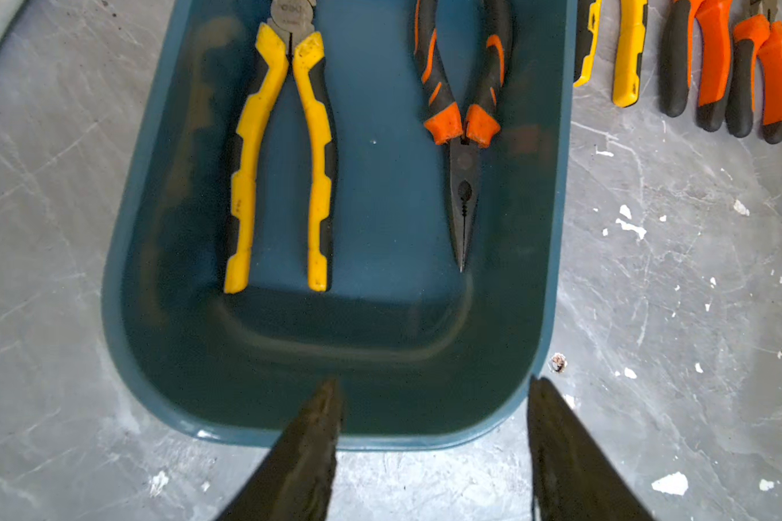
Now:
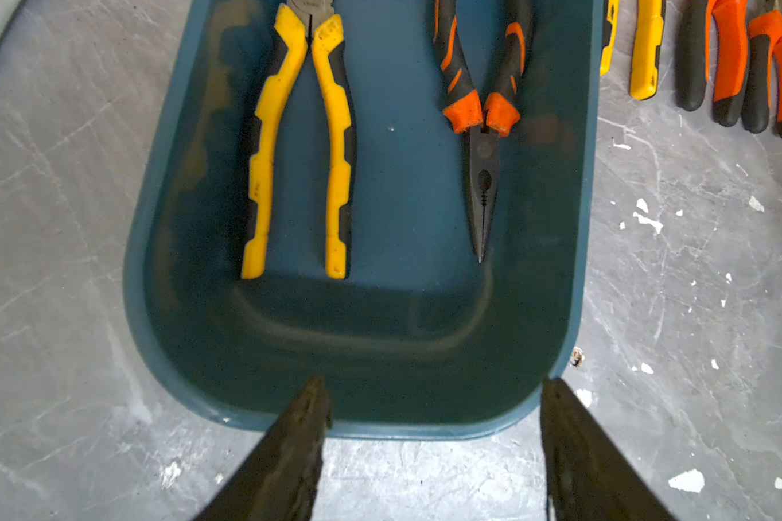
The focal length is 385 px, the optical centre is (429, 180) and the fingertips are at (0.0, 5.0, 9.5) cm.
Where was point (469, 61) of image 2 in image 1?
[449, 74]
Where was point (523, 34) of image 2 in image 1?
[502, 46]
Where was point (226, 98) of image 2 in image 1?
[208, 117]
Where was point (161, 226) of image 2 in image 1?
[143, 244]
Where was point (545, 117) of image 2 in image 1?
[525, 128]
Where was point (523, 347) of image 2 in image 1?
[500, 356]
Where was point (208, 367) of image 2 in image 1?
[188, 381]
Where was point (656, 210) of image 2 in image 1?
[639, 216]
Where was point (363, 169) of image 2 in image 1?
[344, 183]
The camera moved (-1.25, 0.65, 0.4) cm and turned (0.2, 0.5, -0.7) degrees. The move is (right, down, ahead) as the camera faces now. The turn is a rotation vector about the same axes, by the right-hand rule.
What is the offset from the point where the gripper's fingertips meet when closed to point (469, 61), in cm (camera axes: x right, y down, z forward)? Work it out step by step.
In image 1: (449, 74)
Lens distortion: small
With the camera's turn undone = (449, 74) rotated by (-0.2, -0.5, 0.7) degrees = (447, 76)
Parallax in x = 447 − 469 = -22 px
Pixels from centre = 447 − 429 = 18 px
Depth = (focal length × move right − pixels from centre × move ahead) / parallax = (385 × (-1.25) − 18 × 0.4) / (-22) = (-481.25 − 7.2) / (-22) = -488.45 / (-22) = 22.2 cm
Right of the camera ≈ 2.3 cm
Down from the camera ≈ -6.4 cm
Offset = (right, down, depth) − fingertips = (2.3, -6.4, 22.2) − (0.0, 5.0, 9.5) = (2.3, -11.4, 12.7) cm
Between the fingers? no
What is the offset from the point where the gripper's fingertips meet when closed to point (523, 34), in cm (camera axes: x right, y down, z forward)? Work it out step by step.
In image 1: (502, 46)
Lens distortion: small
With the camera's turn undone = (502, 46) rotated by (-0.2, -0.5, 0.7) degrees = (500, 49)
Parallax in x = 500 − 523 = -23 px
Pixels from centre = 500 − 429 = 71 px
Depth = (focal length × move right − pixels from centre × move ahead) / parallax = (385 × (-1.25) − 71 × 0.4) / (-23) = (-481.25 − 28.4) / (-23) = -509.65 / (-23) = 22.2 cm
Right of the camera ≈ 5.4 cm
Down from the camera ≈ -7.8 cm
Offset = (right, down, depth) − fingertips = (5.4, -7.8, 22.2) − (0.0, 5.0, 9.5) = (5.4, -12.8, 12.7) cm
Between the fingers? no
